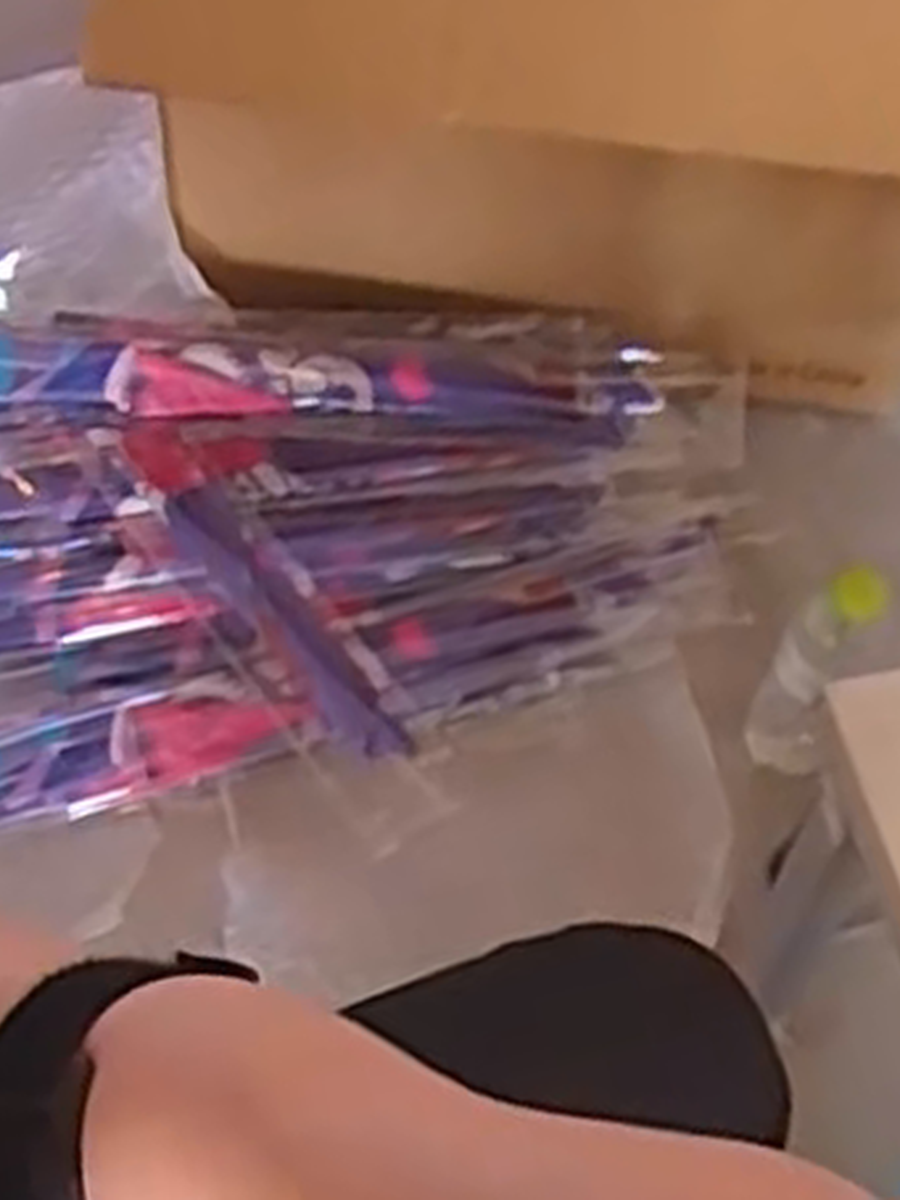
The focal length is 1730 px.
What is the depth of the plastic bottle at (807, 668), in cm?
115.8
